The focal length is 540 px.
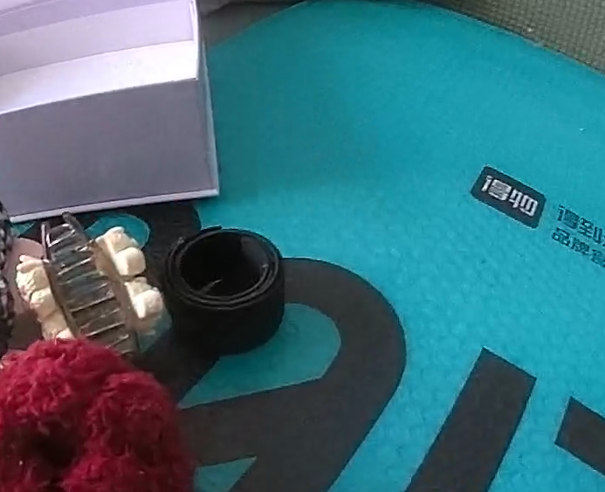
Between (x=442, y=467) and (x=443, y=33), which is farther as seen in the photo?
(x=443, y=33)

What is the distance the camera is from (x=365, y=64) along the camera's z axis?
385mm

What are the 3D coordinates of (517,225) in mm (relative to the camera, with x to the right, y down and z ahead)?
(110, -15, 258)

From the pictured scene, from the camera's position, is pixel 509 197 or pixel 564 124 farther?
pixel 564 124

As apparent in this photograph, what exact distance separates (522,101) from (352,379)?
0.942 feet

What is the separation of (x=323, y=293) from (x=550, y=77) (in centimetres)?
34.6

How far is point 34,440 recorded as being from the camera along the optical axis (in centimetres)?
10.7

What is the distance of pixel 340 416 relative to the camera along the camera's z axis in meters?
0.173

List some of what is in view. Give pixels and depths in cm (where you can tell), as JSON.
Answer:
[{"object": "black band", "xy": [225, 288]}, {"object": "open white box", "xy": [42, 122], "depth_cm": 20.7}, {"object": "teal bubble mailer", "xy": [539, 472], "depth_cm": 16.2}]

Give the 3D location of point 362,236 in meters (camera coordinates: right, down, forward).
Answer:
(0.027, -0.005, 0.240)

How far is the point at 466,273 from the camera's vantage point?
0.228m

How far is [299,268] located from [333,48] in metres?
0.249

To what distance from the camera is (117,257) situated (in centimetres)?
16.8

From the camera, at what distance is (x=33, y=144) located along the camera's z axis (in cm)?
21.2

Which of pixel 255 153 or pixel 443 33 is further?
pixel 443 33

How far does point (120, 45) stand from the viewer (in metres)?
0.398

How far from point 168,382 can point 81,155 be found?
11.1 cm

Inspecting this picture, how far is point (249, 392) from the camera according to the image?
0.581 ft
